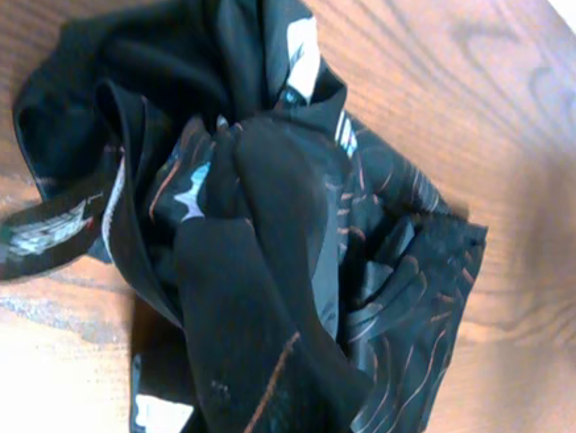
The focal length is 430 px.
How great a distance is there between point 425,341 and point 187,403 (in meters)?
0.158

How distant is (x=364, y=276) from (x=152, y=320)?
11.2 centimetres

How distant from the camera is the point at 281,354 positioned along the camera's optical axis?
0.241 feet

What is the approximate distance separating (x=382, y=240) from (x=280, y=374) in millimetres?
200

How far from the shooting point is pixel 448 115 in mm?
344

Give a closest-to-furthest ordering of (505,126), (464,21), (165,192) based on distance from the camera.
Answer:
(165,192) → (464,21) → (505,126)

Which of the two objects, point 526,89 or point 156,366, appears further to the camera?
point 526,89

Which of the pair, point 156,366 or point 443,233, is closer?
point 156,366

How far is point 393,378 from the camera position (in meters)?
0.258

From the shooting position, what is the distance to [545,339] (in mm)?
502

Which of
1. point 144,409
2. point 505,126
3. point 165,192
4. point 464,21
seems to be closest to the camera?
point 165,192

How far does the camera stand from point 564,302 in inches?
20.93

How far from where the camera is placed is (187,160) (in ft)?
0.447

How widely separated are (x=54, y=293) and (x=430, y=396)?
24.8 cm

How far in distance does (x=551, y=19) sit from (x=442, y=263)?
1.137 feet

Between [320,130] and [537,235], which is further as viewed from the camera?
[537,235]

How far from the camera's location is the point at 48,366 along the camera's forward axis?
170 millimetres

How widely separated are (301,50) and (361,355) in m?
0.160

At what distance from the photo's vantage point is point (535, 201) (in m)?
0.459

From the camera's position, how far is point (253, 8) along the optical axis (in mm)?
182

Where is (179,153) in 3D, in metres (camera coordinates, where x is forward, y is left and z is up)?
(0.137, 0.035, 0.020)

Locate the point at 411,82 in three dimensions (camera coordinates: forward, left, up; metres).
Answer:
(0.311, -0.088, 0.096)

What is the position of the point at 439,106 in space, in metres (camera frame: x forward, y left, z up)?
(0.335, -0.116, 0.084)
